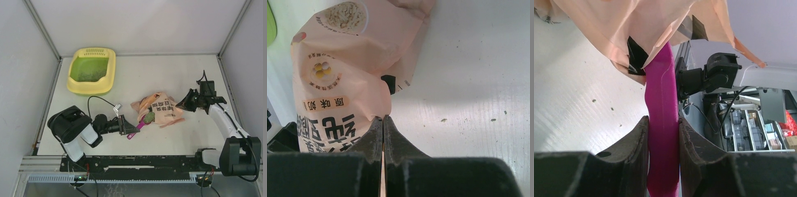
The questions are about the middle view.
Given 12 cm, is the spot at (492, 43) nearer the camera than that? -> no
Can you tell me whether the spot at (479, 76) or the peach bag located at (341, 61) is closer to the camera? -> the peach bag located at (341, 61)
How much distance separates the camera from the spot at (477, 88) (centimeters)? No need to be exact. -> ~20 cm
